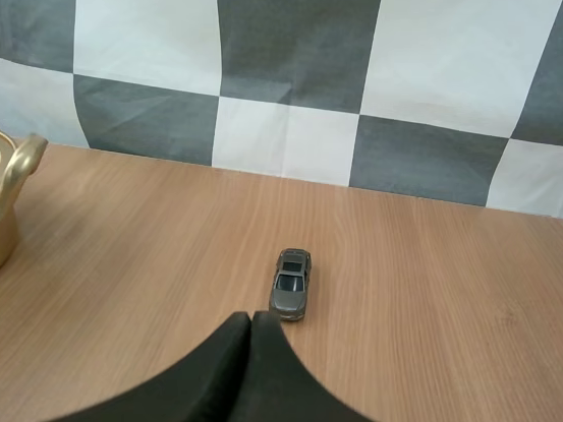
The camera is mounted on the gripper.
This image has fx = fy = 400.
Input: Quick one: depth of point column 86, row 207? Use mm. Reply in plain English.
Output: Maybe 370 millimetres.
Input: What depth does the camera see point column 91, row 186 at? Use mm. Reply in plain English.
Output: The depth is 401 millimetres.
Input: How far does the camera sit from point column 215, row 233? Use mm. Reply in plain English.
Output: About 356 millimetres from the camera.
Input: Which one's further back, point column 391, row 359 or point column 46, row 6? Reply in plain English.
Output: Point column 46, row 6 is further away.
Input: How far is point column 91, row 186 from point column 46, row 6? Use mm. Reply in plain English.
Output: Close to 197 millimetres.
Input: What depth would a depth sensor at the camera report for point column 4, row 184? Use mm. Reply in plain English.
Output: 251 millimetres from the camera.
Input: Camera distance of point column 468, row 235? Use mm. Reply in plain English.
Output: 387 millimetres or so.
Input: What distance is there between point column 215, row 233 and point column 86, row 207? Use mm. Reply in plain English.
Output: Around 124 millimetres, point to point.
